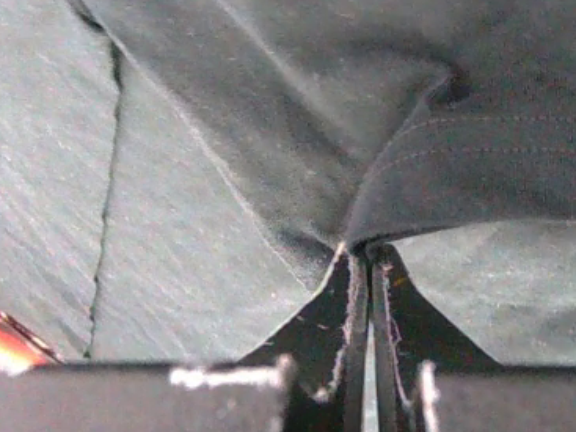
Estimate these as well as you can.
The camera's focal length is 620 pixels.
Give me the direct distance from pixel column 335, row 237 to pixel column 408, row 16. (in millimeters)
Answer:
Just about 83 mm.
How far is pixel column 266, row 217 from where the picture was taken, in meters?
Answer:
The camera is 0.201 m from pixel column 266, row 217.
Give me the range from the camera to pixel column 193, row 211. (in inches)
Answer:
Roughly 9.8 in.
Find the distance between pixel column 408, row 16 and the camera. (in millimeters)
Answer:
It's about 127 mm away.
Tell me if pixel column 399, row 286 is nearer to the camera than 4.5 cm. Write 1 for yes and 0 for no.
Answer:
0
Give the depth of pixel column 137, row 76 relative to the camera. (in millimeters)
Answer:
Looks like 207 mm.
